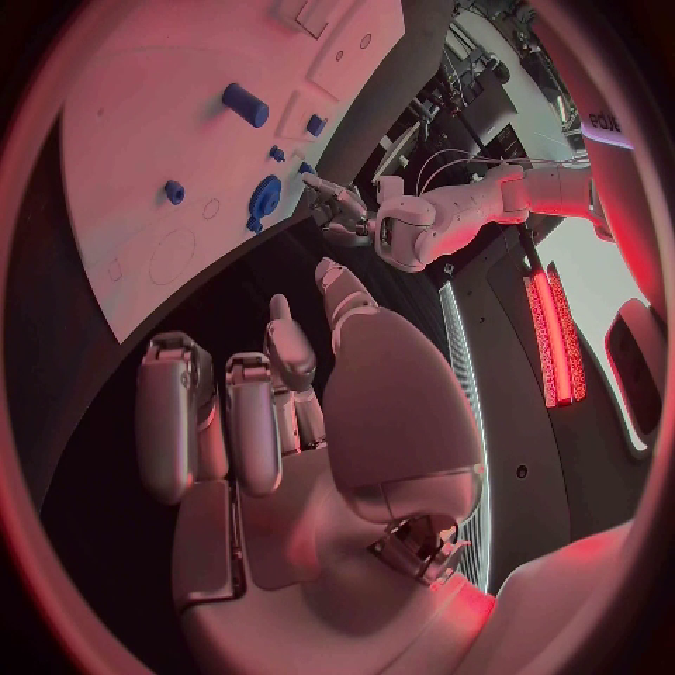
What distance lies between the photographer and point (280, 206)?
12.78 inches

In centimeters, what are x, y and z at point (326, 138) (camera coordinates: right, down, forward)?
(-0.9, -28.6, 27.0)

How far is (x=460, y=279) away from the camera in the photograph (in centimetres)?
231.5

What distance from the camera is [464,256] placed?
2311 millimetres

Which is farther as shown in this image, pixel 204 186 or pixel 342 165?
pixel 342 165

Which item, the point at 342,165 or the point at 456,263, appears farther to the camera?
the point at 456,263

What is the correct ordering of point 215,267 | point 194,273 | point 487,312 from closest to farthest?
point 194,273 → point 215,267 → point 487,312

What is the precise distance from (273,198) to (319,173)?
19.3 centimetres

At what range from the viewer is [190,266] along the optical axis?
0.655ft

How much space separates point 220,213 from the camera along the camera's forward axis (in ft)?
0.627

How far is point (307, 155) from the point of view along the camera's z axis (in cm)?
26.8

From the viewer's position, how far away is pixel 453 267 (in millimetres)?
2416

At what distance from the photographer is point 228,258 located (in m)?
0.285

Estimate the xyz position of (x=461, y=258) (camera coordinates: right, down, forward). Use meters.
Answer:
(1.931, -0.941, 2.334)

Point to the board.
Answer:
(156, 156)

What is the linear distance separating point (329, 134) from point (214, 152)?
233 mm

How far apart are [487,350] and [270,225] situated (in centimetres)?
186.2

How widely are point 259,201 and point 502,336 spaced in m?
1.942
